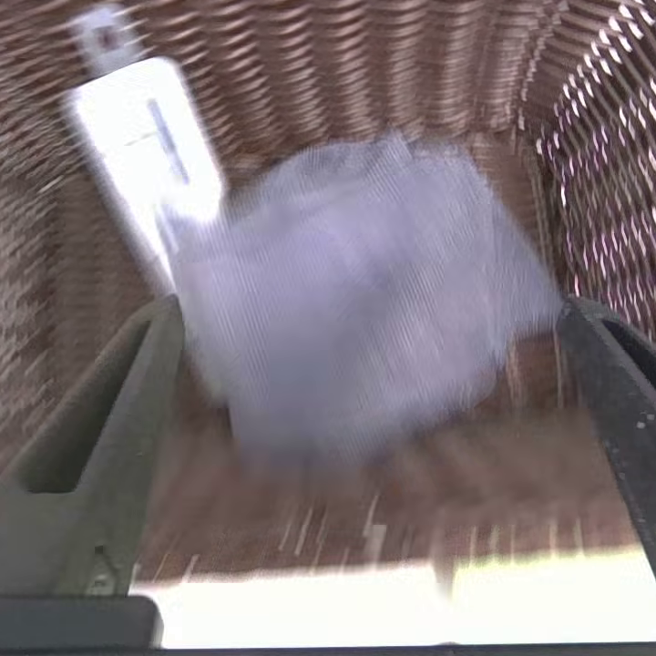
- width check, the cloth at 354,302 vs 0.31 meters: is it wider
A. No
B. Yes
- A.
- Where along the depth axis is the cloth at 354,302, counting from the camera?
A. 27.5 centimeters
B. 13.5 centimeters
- A.
